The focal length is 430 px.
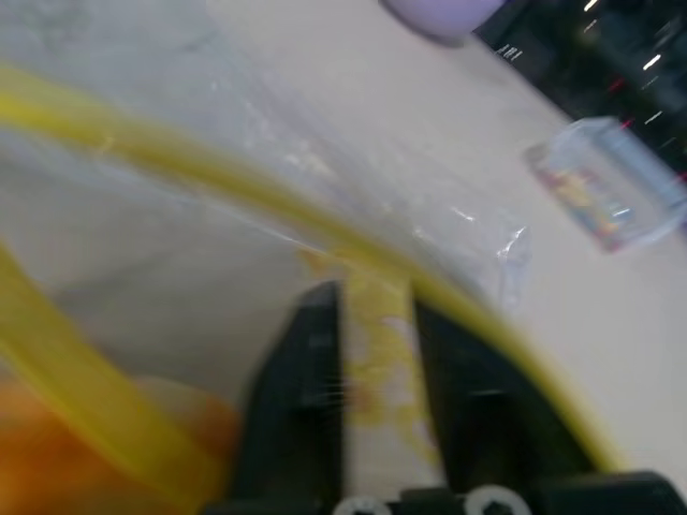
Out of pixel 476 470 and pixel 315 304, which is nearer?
pixel 476 470

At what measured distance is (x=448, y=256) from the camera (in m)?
0.185

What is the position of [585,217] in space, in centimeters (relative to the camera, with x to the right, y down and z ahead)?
(19.5, -3.1, 33.3)

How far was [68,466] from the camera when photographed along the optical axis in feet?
0.244

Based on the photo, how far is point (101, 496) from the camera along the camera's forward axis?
0.072 m

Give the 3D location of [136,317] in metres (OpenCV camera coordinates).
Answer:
(-0.055, 0.017, 0.114)

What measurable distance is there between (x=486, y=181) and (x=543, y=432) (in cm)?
23.8

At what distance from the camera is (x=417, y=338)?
0.087 meters

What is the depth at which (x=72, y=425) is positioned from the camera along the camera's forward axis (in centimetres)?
7.6

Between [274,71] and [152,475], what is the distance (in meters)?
0.197

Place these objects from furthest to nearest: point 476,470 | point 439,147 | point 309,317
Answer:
1. point 439,147
2. point 309,317
3. point 476,470

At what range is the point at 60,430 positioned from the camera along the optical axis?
0.076 metres

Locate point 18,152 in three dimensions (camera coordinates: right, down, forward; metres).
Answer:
(-0.094, -0.030, 0.121)

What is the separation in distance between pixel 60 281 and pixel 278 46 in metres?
0.179

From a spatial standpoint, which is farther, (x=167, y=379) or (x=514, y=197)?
(x=514, y=197)

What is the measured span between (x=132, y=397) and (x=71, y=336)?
0.071 ft

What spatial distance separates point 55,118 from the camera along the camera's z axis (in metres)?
0.129

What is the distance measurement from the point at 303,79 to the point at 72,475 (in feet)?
0.673

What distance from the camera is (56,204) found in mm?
118

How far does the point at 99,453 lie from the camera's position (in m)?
0.074

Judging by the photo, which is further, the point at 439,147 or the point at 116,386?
the point at 439,147

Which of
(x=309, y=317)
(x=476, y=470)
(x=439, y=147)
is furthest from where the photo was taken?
(x=439, y=147)
